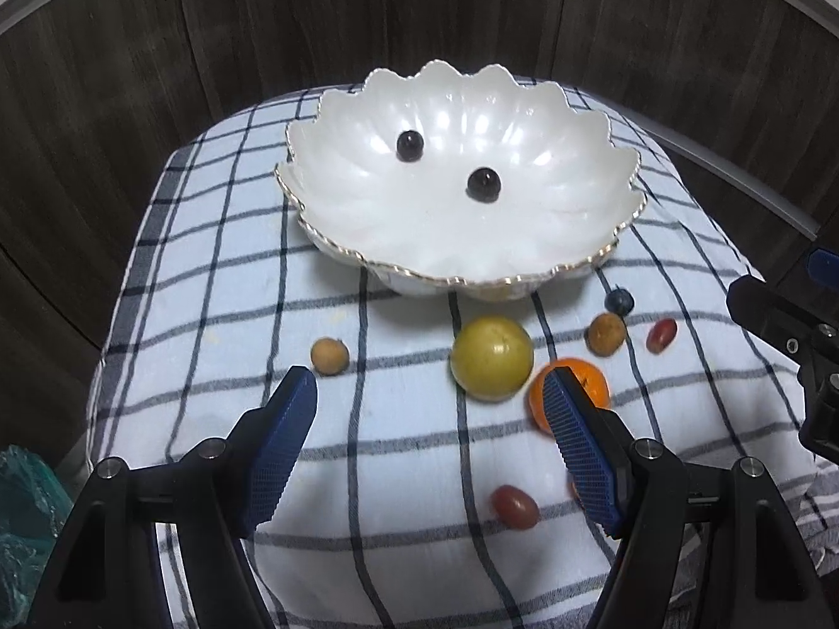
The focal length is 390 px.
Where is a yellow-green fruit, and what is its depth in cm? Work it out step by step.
Position in the image: (491, 353)
Edge pixels: (469, 394), (513, 321)
Size in the image = √((513 − 469)² + (394 − 321)²) = 85 px
Physical size ≈ 4.7 cm
Distance from the camera = focal length × physical size ÷ size in the image = 390 × 4.7 ÷ 85 = 21.6 cm
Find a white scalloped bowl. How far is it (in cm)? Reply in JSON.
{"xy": [404, 220], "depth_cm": 30.7}
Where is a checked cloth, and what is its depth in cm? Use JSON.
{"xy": [383, 555], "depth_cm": 16.1}
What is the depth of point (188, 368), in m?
0.223
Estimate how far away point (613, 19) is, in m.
0.468
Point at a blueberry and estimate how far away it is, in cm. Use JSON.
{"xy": [484, 182], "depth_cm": 30.9}
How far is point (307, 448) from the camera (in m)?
0.198
